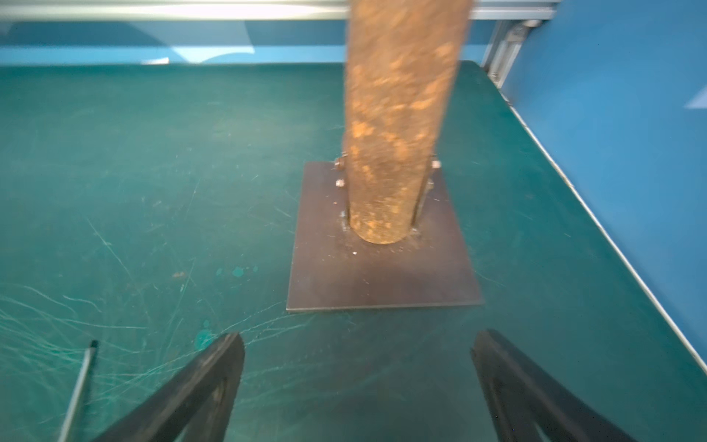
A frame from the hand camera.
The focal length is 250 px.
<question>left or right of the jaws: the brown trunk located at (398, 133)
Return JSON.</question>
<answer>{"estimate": "right"}</answer>
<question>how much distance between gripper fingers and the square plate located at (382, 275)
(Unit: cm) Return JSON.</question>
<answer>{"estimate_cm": 10}</answer>
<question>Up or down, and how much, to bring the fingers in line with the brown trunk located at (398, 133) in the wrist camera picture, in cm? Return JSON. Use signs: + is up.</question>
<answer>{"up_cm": 6}</answer>
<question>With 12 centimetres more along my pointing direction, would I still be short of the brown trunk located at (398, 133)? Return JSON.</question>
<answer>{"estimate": false}</answer>
